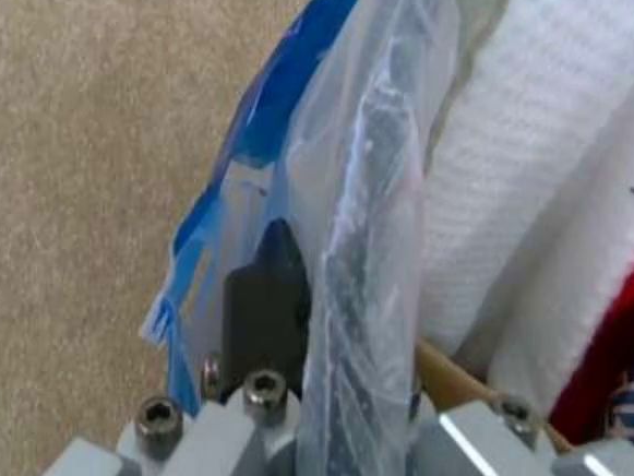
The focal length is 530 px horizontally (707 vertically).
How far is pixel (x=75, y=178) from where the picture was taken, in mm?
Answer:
~394 millimeters
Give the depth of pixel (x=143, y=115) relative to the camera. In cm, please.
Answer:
~42.7 centimeters
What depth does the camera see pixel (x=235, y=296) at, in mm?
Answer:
~118 millimeters
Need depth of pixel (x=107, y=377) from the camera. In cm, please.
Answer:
~35.7 centimeters
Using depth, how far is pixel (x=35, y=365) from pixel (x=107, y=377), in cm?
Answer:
~5.0 centimeters
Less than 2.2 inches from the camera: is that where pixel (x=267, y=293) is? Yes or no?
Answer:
No
